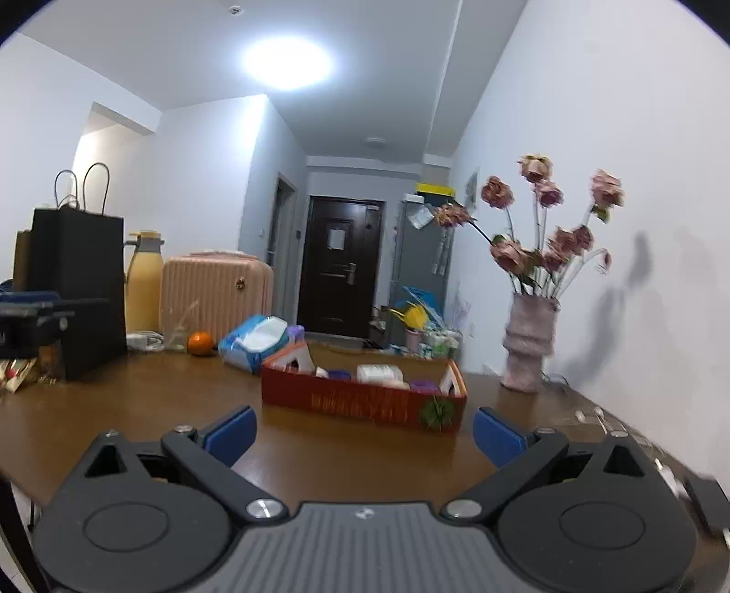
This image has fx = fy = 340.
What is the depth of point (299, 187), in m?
4.473
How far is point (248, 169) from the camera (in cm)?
278.9
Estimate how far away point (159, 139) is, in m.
2.769
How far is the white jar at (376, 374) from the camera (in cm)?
67.2
